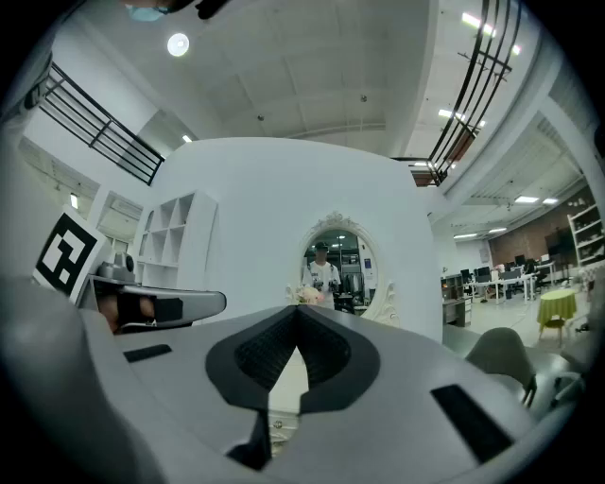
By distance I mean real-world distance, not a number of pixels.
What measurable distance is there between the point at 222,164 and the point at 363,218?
1551 millimetres

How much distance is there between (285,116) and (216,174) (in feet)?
12.966

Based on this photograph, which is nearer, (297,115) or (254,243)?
(254,243)

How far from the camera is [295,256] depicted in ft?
2.787

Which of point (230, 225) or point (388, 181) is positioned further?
point (230, 225)

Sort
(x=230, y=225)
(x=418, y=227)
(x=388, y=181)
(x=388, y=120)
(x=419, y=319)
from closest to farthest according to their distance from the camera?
(x=419, y=319), (x=418, y=227), (x=388, y=181), (x=230, y=225), (x=388, y=120)

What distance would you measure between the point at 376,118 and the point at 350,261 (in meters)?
4.929

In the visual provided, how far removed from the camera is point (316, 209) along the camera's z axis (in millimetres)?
903

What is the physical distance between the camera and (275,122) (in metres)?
3.872

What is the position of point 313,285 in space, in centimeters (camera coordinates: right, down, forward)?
(7.0, 27.0, 79.7)

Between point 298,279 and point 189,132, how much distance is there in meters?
5.362

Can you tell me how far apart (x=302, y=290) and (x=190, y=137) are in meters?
5.526

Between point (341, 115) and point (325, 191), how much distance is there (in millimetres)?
4362

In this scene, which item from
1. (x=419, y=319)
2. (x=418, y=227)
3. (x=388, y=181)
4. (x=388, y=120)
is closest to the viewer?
(x=419, y=319)

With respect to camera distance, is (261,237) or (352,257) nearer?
(352,257)

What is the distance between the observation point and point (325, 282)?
794 millimetres

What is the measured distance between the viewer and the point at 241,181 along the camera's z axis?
1.209m

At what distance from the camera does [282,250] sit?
885mm

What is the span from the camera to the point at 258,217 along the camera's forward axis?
3.337ft

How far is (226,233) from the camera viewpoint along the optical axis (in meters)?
1.071

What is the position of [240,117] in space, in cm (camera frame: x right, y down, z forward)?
(-202.9, -404.8, 370.9)

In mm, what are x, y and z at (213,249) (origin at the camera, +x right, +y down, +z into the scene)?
(-730, 89, 1072)

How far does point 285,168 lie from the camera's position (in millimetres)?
1104
